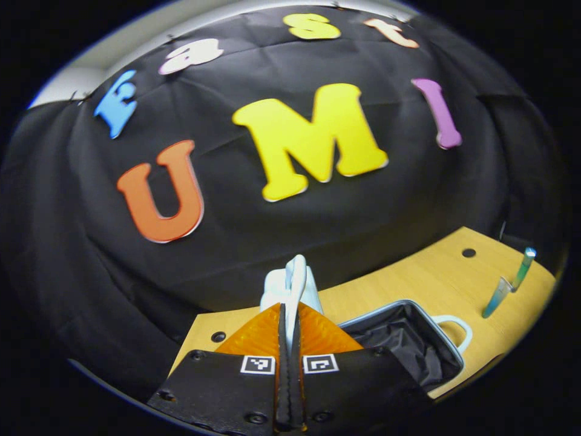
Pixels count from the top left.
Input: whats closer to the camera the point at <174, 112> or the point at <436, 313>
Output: the point at <436, 313>
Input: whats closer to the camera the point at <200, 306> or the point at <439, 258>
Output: the point at <439, 258>
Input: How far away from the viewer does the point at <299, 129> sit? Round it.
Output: 43 cm
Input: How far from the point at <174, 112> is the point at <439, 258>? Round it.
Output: 96 cm
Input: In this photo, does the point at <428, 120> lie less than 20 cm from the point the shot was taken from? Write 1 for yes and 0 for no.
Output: 0
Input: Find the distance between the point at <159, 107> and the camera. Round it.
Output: 39 cm
